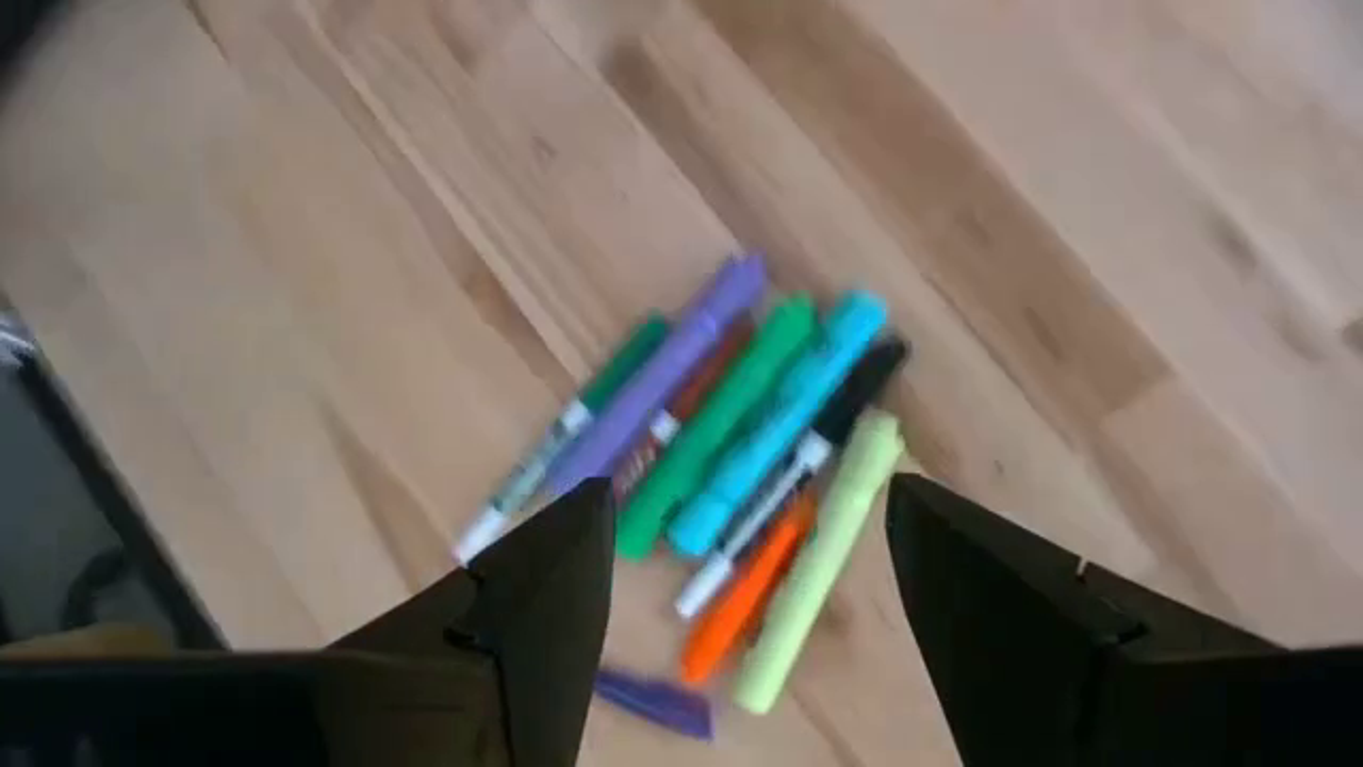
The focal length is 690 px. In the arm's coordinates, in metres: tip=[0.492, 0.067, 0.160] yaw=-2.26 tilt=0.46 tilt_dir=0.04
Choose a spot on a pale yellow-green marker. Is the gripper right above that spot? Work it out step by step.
Pale yellow-green marker: at (874, 450)
Going straight down, the gripper lands at: (850, 426)
Offset right in the image ≈ 0.008 m
Offset up in the image ≈ -0.009 m
Image right, in the arm's axes = (cos(yaw), sin(yaw)) = (cos(-2.26), sin(-2.26)) = (-0.636, -0.772)
Image up, in the arm's axes = (-sin(yaw), cos(yaw)) = (0.772, -0.636)
Move = offset right × image right + offset up × image up = 0.008 × (-0.636, -0.772) + (-0.009) × (0.772, -0.636) = (-0.012, 0.000) m
Goal = tip + move = (0.492, 0.067) + (-0.012, 0.000) = (0.480, 0.067) m
Distance to move = √((-0.012)² + 0.000²) = 0.012 m
Lined up (within 0.02 m)? 0.012 < 0.02, so yes
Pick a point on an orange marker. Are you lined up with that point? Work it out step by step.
Orange marker: at (731, 618)
Going straight down, the gripper lands at: (850, 426)
Offset right in the image ≈ -0.045 m
Offset up in the image ≈ -0.076 m
Image right, in the arm's axes = (cos(yaw), sin(yaw)) = (cos(-2.26), sin(-2.26)) = (-0.636, -0.772)
Image up, in the arm's axes = (-sin(yaw), cos(yaw)) = (0.772, -0.636)
Move = offset right × image right + offset up × image up = -0.045 × (-0.636, -0.772) + (-0.076) × (0.772, -0.636) = (-0.030, 0.083) m
Goal = tip + move = (0.492, 0.067) + (-0.030, 0.083) = (0.462, 0.150) m
Distance to move = √((-0.030)² + 0.083²) = 0.088 m
Lined up (within 0.02 m)? 0.088 ≥ 0.02, so no
